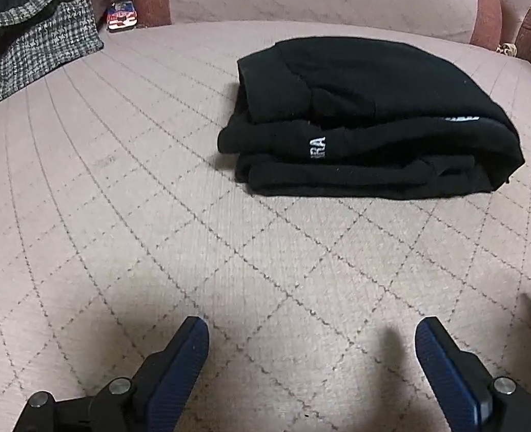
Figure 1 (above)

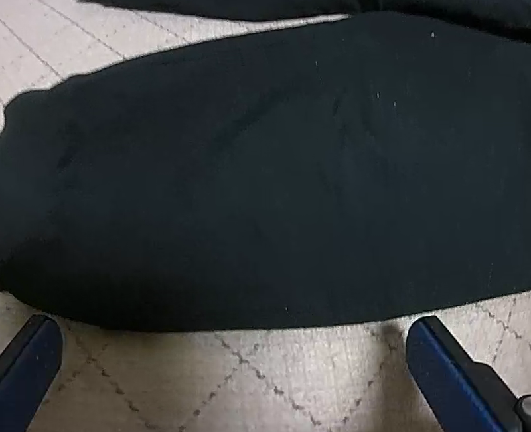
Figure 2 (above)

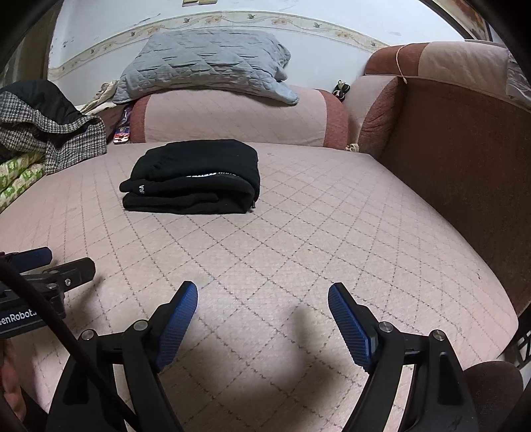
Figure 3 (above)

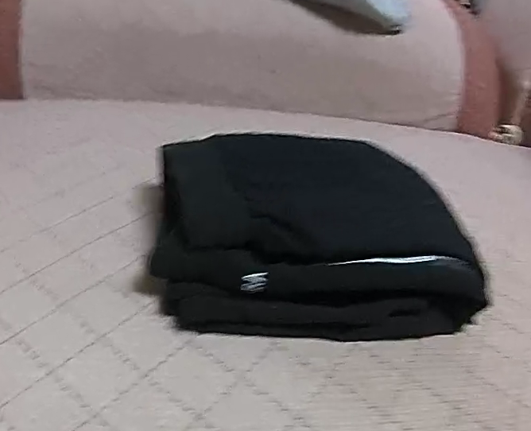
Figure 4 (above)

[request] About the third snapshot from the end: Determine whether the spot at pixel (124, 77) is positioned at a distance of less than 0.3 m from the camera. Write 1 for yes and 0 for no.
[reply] 1
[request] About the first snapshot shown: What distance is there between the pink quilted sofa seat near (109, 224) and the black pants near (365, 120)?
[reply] 0.158 m
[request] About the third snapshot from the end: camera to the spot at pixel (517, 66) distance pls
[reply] 0.210 m
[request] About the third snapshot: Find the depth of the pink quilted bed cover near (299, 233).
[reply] 0.236 m
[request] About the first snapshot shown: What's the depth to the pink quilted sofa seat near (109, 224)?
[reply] 0.173 m
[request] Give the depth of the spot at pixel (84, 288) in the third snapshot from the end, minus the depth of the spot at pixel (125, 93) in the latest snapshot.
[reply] -0.506 m
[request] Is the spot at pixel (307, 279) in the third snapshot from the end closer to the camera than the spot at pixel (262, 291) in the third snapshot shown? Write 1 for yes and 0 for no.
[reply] 1
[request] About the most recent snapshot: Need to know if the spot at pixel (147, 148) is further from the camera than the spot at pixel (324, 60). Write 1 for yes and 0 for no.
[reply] 0
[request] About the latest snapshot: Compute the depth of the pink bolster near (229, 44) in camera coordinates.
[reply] 0.628 m
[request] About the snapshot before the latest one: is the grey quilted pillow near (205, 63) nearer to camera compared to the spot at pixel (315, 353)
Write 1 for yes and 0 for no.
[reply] 0
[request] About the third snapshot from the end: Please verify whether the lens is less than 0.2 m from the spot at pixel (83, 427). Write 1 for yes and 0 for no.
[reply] 1
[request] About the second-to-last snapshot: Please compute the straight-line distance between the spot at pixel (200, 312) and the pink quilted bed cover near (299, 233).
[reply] 0.143 m
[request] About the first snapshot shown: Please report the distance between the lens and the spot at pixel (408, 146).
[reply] 0.161 m
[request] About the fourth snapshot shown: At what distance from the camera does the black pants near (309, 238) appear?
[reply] 0.259 m
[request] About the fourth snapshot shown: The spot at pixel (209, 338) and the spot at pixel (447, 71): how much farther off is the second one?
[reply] 0.443 m
